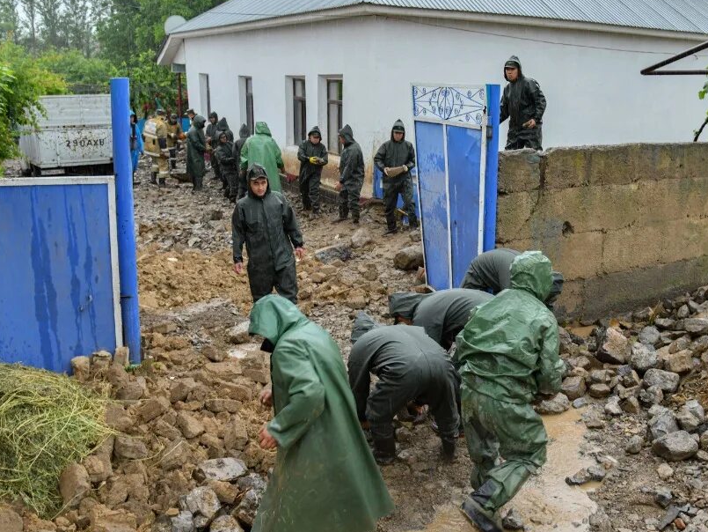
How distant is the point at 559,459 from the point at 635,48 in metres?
10.5

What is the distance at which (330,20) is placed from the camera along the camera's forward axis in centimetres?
1230

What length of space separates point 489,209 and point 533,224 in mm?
512

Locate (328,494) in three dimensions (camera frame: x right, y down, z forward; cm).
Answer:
(-11, 104, 353)

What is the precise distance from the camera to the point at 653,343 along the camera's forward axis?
6362 millimetres

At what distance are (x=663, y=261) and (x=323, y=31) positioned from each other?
743 cm

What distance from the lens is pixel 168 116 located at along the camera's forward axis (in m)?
22.9

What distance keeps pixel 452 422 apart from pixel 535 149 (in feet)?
11.6

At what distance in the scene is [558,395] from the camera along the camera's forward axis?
5660 millimetres

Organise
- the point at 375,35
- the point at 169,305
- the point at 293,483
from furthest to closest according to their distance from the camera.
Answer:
1. the point at 375,35
2. the point at 169,305
3. the point at 293,483

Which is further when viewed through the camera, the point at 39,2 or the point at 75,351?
the point at 39,2

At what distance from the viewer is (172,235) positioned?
37.9 ft

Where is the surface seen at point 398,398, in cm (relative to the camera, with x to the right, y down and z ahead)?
(27, 77, 442)

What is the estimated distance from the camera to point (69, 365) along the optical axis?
5.54 metres

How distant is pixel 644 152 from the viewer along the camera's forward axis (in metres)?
7.00

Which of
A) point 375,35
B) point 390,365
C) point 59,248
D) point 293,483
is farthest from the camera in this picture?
point 375,35

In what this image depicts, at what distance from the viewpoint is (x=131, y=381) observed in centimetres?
528

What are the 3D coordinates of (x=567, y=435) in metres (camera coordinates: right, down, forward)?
(1.50, 1.19, 5.22)

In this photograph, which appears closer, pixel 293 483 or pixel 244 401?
pixel 293 483

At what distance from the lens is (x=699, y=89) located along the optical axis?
14.6m

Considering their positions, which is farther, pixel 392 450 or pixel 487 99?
pixel 487 99

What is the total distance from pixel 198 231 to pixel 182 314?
4195mm

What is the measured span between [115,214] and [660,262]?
17.1 ft
